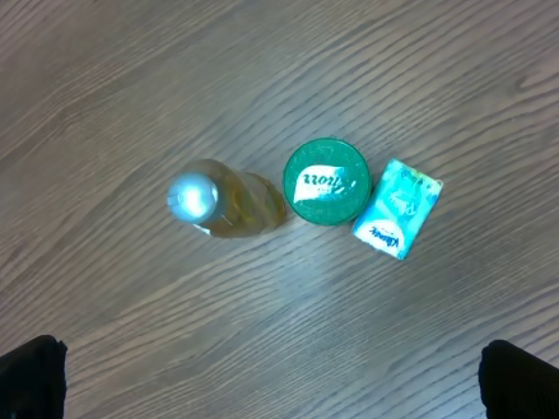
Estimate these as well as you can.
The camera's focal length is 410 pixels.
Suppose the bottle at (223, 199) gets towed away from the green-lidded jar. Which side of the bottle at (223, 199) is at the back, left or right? right
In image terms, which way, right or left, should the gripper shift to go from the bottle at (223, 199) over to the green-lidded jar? right
